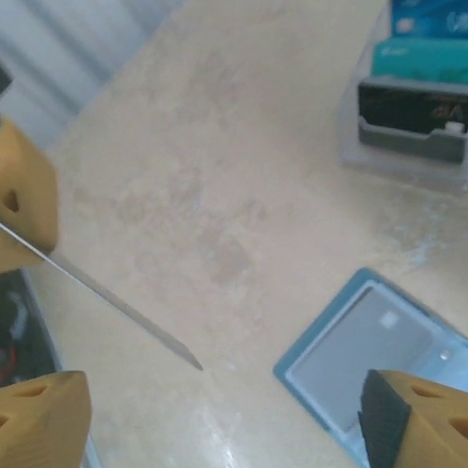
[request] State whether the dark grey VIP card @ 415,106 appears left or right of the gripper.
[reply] I'd say right.
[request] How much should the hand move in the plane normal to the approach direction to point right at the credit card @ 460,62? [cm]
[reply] Move the gripper 16.1 centimeters right and 5.0 centimeters up.
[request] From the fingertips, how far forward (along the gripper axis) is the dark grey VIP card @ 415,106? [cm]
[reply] That'd be 24.9 centimeters.
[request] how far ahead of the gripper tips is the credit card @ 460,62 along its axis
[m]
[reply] About 0.251 meters, forward only.
